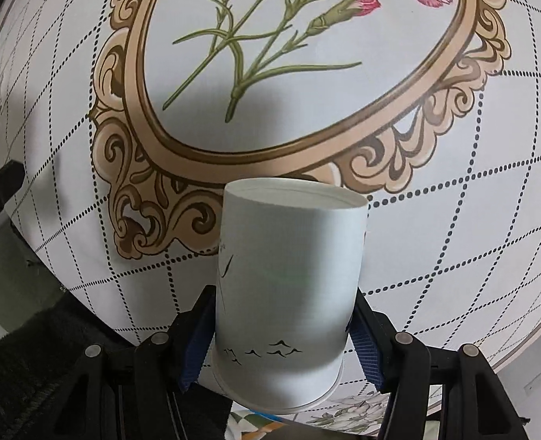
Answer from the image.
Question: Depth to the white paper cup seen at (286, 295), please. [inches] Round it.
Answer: 3 in.

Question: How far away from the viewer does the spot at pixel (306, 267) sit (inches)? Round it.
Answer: 3 in.

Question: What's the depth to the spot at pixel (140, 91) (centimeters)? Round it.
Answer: 10 cm.

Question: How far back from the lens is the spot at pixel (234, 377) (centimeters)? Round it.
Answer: 9 cm.

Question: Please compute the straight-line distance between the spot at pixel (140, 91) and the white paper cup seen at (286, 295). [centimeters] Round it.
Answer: 12 cm.

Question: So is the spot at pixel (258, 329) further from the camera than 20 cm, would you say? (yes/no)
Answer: No.

